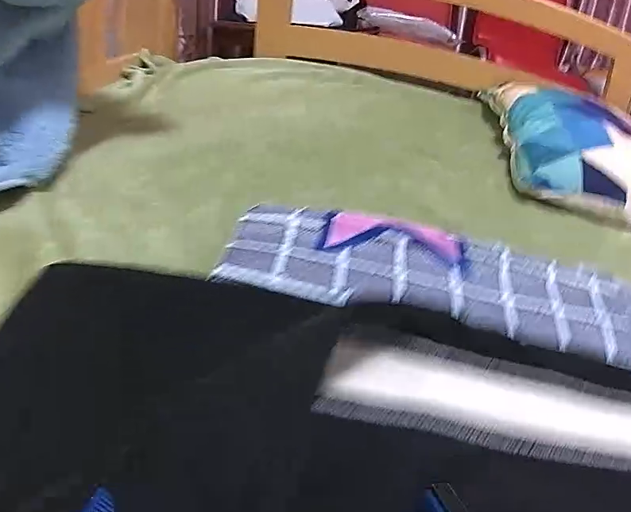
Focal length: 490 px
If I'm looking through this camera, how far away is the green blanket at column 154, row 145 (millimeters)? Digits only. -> 528
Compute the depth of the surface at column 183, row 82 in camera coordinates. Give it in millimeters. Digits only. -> 750
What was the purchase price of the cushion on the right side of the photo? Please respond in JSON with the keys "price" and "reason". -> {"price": null, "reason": "The price cannot be determined from the photo."}
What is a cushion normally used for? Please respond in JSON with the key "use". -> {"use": "supporting the body or adding comfort when sitting or lying down"}
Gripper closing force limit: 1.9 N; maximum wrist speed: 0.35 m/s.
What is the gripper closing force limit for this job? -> 1.9 N
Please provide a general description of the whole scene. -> The photo shows a soft green surface bordered by a light wooden frame, with a multicoloured patterned cushion on the right and a blue fabric item on the left. A grey checked cloth with a pink shape lies in the middle, and a black item with a white strip fills the foreground. Red and other items are visible behind the wooden frame.
